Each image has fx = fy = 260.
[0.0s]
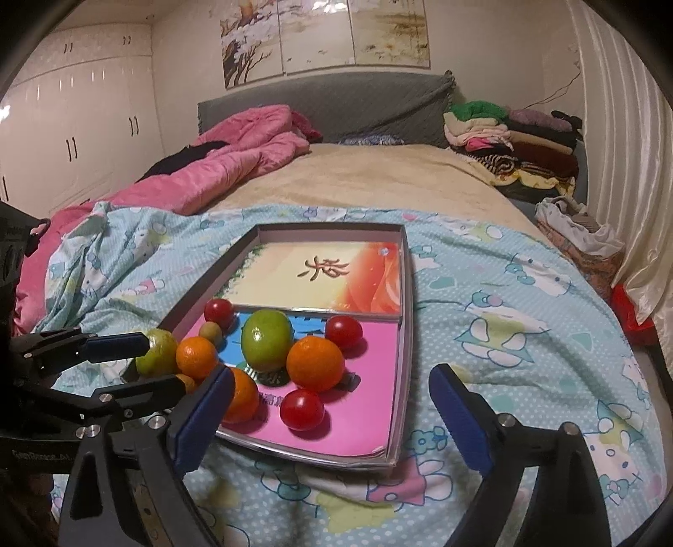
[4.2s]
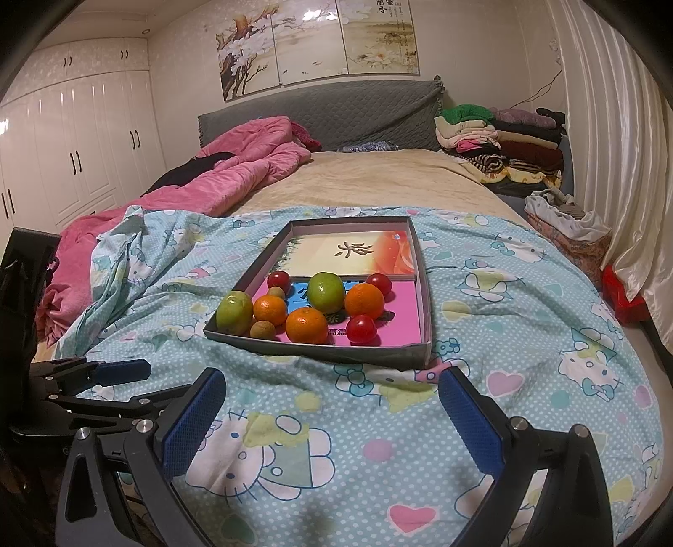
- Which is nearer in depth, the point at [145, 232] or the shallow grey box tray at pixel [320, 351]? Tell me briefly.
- Closer: the shallow grey box tray at pixel [320, 351]
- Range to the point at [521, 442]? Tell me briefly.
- 5.3 centimetres.
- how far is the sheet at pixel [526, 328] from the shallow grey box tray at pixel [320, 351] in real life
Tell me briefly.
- 23.2 centimetres or so.
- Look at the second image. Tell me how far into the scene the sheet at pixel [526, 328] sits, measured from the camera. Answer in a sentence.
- It's roughly 23.3 centimetres from the lens.
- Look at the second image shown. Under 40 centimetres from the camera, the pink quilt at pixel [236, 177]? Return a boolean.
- false
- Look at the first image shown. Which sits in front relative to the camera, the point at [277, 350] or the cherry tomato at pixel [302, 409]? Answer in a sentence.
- The cherry tomato at pixel [302, 409] is the nearer one.
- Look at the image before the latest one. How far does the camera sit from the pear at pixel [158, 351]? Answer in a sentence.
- It's 17.4 centimetres away.
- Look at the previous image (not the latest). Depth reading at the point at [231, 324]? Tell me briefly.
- Somewhere near 25.0 centimetres.
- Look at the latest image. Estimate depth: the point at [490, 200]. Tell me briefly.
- Somewhere near 62.0 centimetres.
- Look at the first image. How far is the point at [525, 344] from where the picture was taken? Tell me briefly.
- Somewhere near 17.8 centimetres.
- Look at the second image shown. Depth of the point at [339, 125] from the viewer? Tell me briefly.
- 173.6 centimetres.
